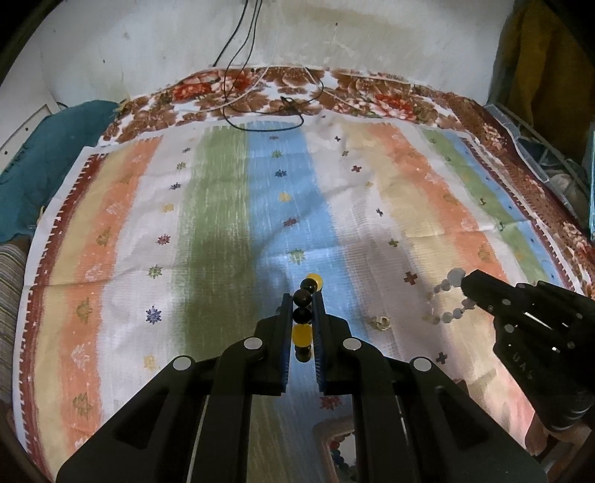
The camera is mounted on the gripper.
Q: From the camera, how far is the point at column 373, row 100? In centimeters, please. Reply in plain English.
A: I'd estimate 62.1 cm.
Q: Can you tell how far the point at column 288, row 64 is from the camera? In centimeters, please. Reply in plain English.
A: About 62.8 cm.
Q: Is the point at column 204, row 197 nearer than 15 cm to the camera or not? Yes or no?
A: No.
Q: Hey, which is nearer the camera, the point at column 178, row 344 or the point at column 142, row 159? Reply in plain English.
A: The point at column 178, row 344 is closer to the camera.
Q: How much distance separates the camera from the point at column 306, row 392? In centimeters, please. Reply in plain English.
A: Roughly 19.8 cm from the viewpoint.
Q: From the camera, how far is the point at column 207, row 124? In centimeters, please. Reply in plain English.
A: The point at column 207, row 124 sits about 49.0 cm away.
